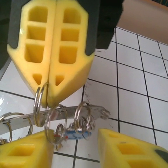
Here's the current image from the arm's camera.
Fingertips to the grey metal strip seen at (x=70, y=111): how far? Use centimetres. A rough figure will do. Number only. Answer: 2
